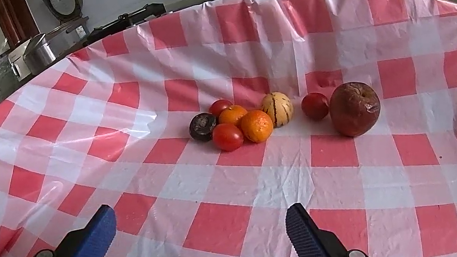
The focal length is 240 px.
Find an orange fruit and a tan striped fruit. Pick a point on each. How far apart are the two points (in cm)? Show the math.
Orange fruit: at (257, 124), depth ~ 27.6 cm
Tan striped fruit: at (276, 105), depth ~ 28.6 cm
Gap across the image ~ 3.8 cm
Depth gap = 28.6 - 27.6 = 1.0 cm
Distance = sqrt(gap across the image**2 + depth gap**2) = sqrt(3.8**2 + 1.0**2) = 3.9 cm
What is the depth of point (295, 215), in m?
0.100
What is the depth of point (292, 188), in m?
0.226
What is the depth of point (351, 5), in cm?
20.4
